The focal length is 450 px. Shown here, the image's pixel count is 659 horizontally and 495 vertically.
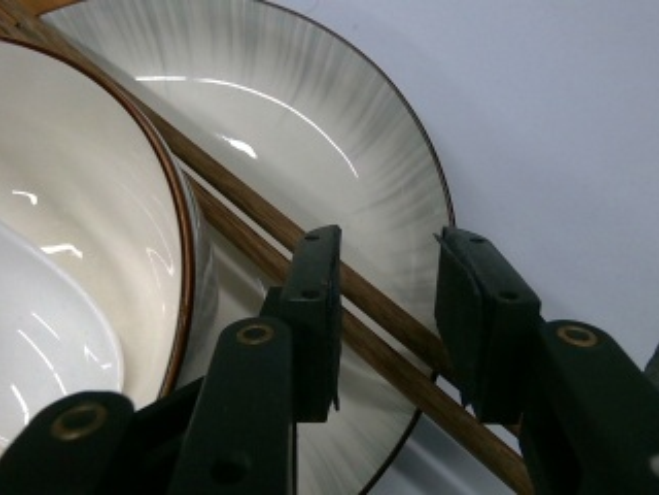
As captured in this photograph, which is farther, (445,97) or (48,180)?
(445,97)

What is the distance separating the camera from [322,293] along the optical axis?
78 mm

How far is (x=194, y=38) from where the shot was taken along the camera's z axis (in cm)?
15.7

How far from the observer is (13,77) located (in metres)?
0.104

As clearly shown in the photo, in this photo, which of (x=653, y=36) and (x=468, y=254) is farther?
(x=653, y=36)

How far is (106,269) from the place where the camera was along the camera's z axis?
13.8cm

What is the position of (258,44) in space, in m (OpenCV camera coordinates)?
(-0.024, -0.070, 0.154)

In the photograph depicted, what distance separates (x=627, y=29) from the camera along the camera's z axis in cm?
17.7

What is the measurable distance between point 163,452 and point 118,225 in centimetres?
9.0

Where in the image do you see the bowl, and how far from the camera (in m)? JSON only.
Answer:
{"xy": [71, 186], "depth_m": 0.135}

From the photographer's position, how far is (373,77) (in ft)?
0.462

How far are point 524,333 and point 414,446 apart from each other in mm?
86

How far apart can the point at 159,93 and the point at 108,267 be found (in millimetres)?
65

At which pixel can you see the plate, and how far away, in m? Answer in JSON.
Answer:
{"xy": [328, 114], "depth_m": 0.151}

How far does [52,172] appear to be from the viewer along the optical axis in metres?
0.132

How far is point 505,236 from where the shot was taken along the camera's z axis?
15.8 centimetres

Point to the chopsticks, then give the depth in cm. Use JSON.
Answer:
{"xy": [279, 219], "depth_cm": 13.1}

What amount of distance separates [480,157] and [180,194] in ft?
0.388

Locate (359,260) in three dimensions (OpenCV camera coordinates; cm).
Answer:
(1.0, 0.4, 14.4)

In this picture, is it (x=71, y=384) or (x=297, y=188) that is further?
(x=297, y=188)
